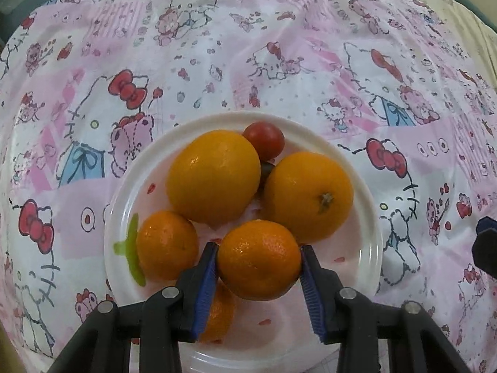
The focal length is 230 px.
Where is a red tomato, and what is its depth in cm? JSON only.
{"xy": [266, 137], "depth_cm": 16.0}
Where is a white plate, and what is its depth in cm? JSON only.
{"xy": [270, 342], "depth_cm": 13.1}
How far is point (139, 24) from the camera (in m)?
0.224
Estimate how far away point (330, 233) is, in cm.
14.0
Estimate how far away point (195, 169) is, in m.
0.123
